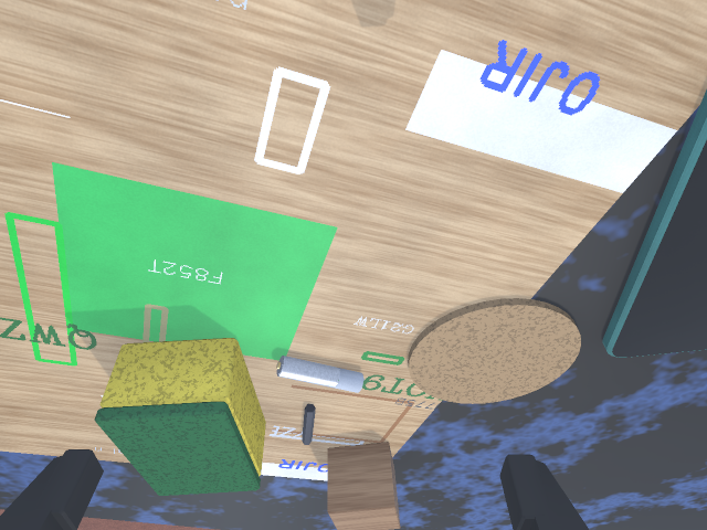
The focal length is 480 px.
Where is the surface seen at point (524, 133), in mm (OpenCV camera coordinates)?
(57, -44, 160)

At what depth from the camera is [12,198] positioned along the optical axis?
170mm

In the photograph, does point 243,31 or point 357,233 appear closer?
point 243,31

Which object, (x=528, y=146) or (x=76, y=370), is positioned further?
(x=76, y=370)

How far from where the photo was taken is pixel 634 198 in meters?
0.182

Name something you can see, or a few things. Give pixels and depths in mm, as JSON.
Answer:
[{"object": "coaster", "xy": [494, 351], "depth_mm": 241}, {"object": "sponge", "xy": [186, 415], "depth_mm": 202}, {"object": "battery", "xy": [319, 374], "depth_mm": 241}, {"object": "cube", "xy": [362, 487], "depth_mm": 296}]

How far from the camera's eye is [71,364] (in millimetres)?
241

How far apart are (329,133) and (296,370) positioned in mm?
126

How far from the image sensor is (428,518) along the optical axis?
1.386 ft

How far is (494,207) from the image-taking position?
7.15 inches

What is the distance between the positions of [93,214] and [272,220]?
2.56 inches

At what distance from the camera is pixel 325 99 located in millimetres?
149

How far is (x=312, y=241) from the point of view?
0.190 meters

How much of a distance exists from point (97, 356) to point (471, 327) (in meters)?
0.182

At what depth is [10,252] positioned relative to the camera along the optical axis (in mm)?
188

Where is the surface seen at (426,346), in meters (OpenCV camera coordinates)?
(0.036, 0.040, 0.235)

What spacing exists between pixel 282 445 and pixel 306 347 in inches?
4.27

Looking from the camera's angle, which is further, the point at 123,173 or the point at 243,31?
the point at 123,173
